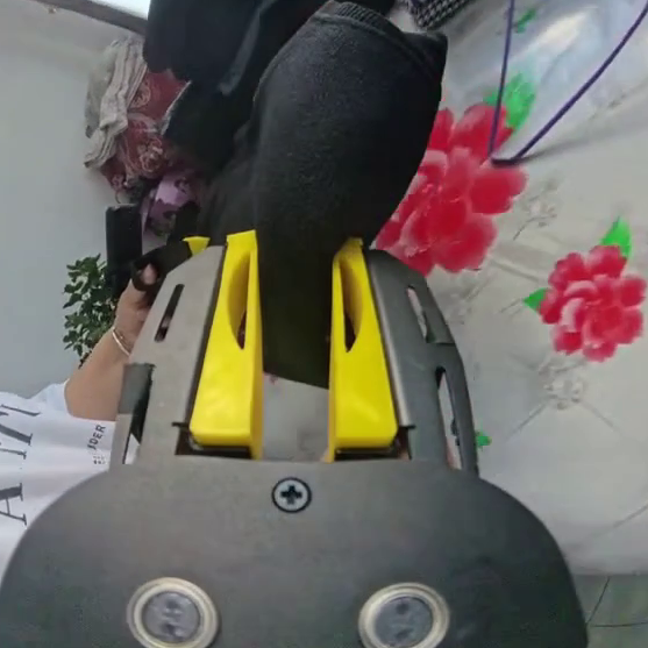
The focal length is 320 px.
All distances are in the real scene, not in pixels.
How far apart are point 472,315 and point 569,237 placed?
0.355 ft

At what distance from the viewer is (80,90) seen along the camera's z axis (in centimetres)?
126.4

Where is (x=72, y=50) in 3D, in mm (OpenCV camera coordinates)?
(-1615, -1672, 1164)

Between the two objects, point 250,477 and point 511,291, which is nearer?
point 250,477

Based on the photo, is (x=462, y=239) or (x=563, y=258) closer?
(x=563, y=258)

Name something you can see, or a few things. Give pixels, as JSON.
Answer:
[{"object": "wire hanger", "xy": [581, 22]}, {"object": "garment", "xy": [335, 137]}]

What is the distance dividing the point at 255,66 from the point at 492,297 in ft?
2.067

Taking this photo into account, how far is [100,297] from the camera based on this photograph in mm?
1105

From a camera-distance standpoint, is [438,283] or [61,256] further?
[61,256]

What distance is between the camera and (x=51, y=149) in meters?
1.203

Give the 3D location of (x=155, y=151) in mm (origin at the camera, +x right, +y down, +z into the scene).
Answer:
(-749, -739, 1174)

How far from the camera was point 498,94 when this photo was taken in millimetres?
270

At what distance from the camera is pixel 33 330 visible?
3.891 feet

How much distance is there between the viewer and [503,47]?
0.259 metres

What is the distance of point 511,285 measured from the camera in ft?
0.855

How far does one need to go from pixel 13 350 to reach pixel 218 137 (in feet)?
4.648

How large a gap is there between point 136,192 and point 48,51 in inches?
50.45

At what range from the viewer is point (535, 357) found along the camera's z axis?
236mm
